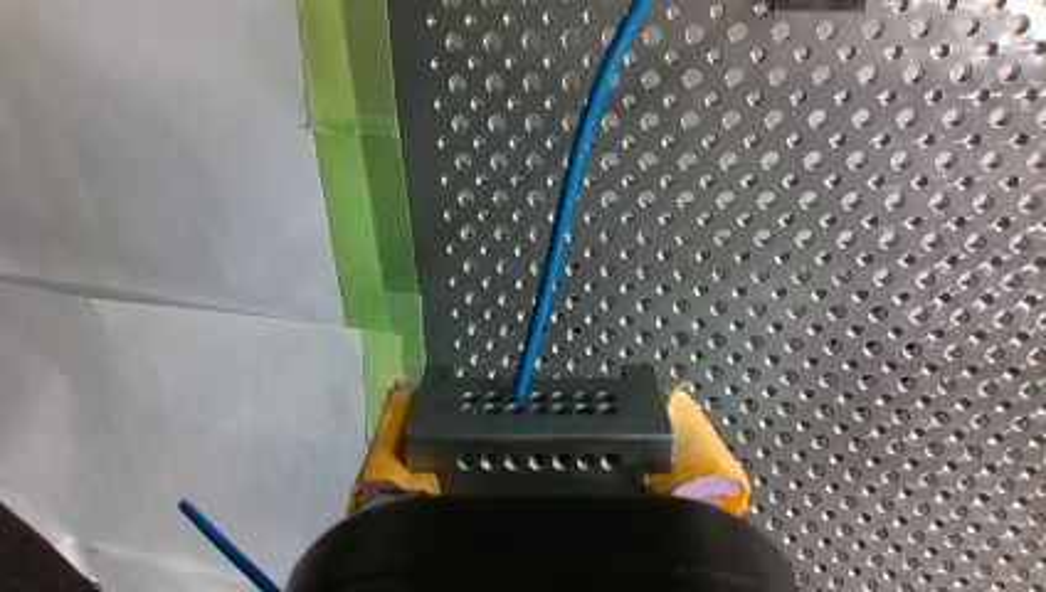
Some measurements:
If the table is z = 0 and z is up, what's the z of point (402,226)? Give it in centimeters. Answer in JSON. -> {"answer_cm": 0.0}
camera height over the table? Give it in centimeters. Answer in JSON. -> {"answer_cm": 38.9}
